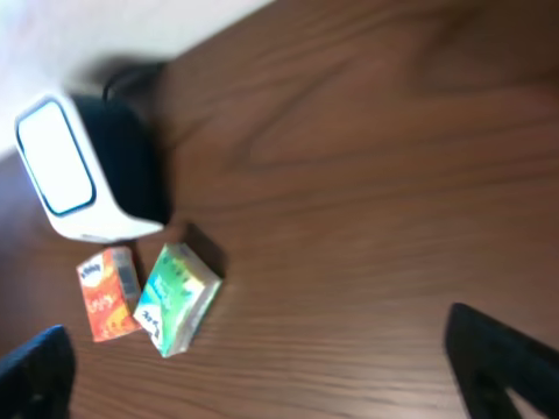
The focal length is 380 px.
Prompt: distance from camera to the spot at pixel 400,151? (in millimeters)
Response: 229 millimeters, roughly.

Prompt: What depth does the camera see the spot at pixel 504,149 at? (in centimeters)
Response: About 20.4 centimeters.

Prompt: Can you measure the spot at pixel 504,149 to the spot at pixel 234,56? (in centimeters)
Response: They're about 19.5 centimeters apart.

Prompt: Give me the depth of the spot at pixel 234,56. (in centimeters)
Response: It's roughly 29.0 centimeters from the lens.

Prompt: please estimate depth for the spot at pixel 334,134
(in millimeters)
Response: Somewhere near 250 millimeters.

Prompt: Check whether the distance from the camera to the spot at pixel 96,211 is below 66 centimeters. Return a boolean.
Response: true

